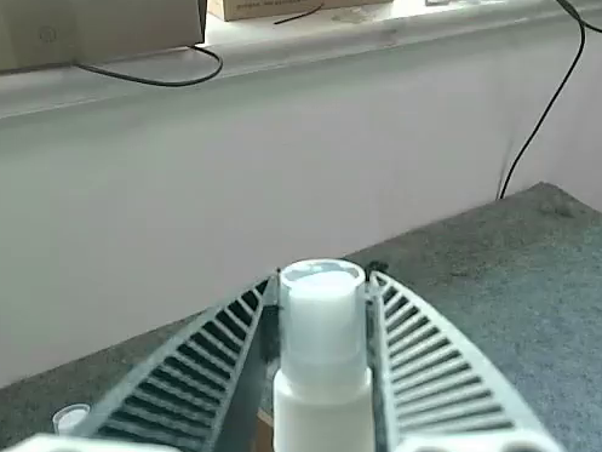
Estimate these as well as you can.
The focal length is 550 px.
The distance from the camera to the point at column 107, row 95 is 0.393 meters.
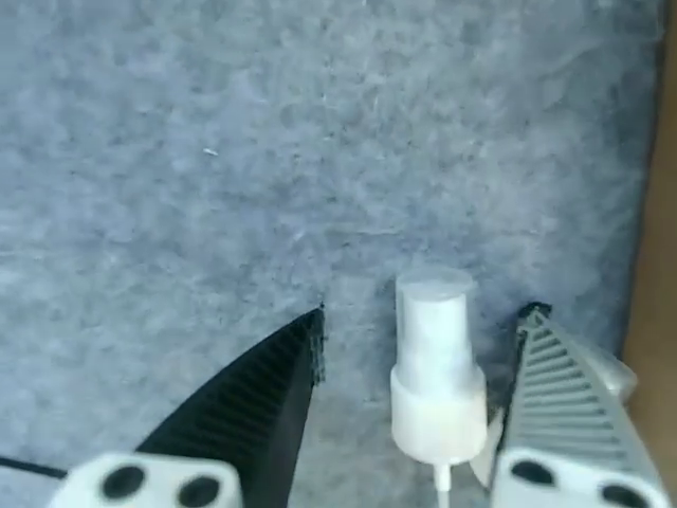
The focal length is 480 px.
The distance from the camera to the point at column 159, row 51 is 0.103 meters.
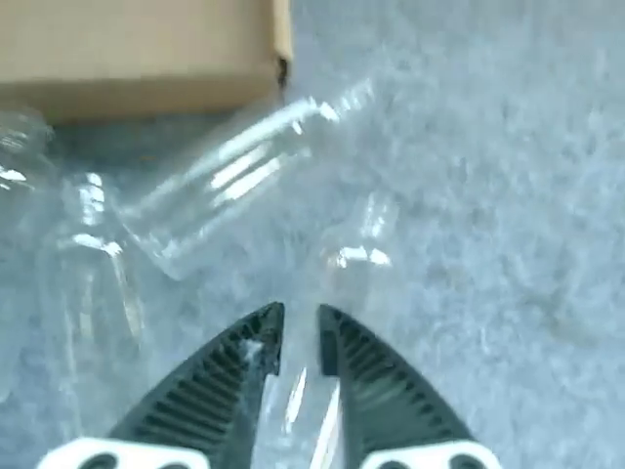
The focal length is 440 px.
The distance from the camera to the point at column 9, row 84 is 0.155 meters.
